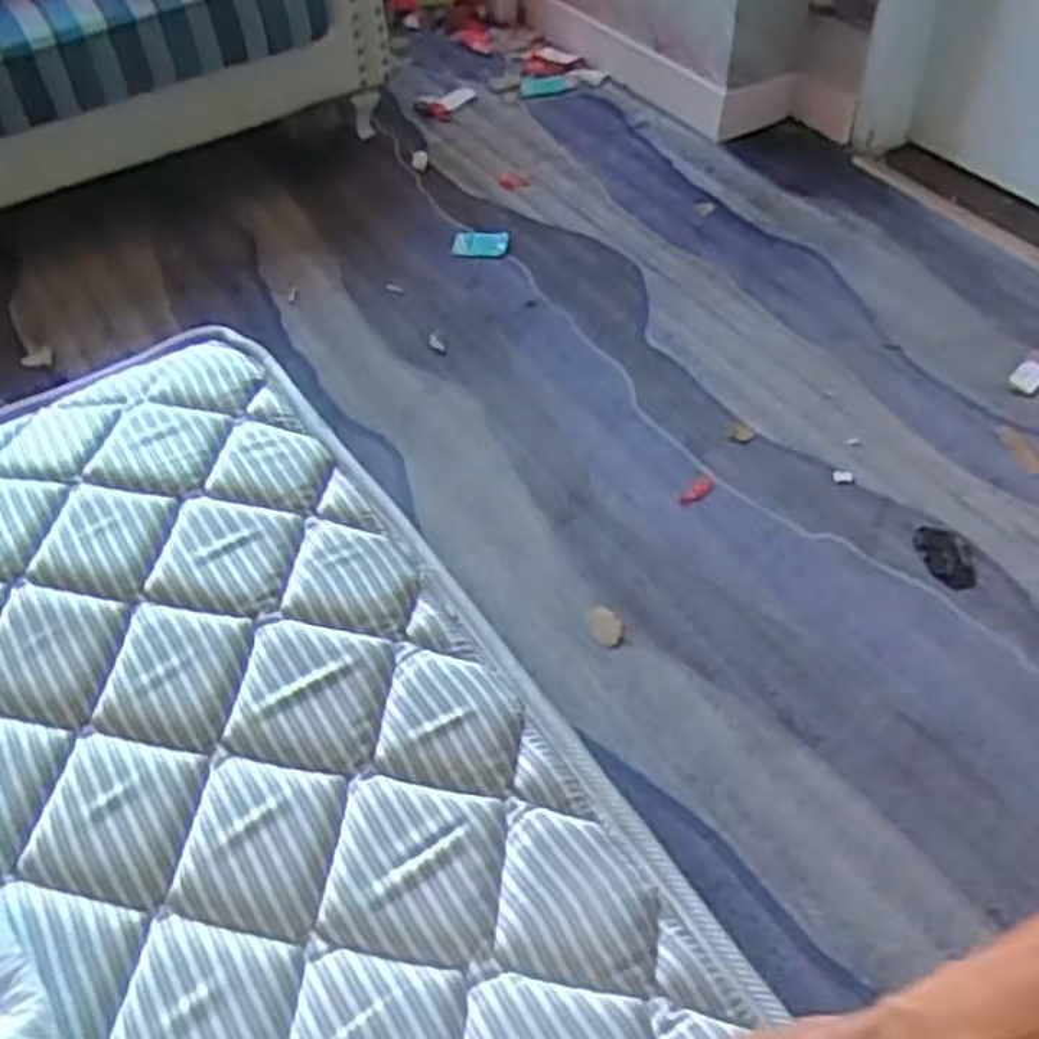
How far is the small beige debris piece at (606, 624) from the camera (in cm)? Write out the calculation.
Edge pixels: (606, 606), (606, 648)
Real span ~ 5.9 cm
Span in pixels = 648 - 606 = 42 px
Focal length ~ 990 px
Depth = focal length * real span / span in pixels = 990 * 5.9 / 42 = 139.1 cm
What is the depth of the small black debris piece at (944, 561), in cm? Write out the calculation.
Edge pixels: (927, 524), (965, 589)
Real span ~ 11.2 cm
Span in pixels = sqrt((965 - 927)**2 + (589 - 524)**2) = 75 px
Depth = focal length * real span / span in pixels = 990 * 11.2 / 75 = 147.8 cm
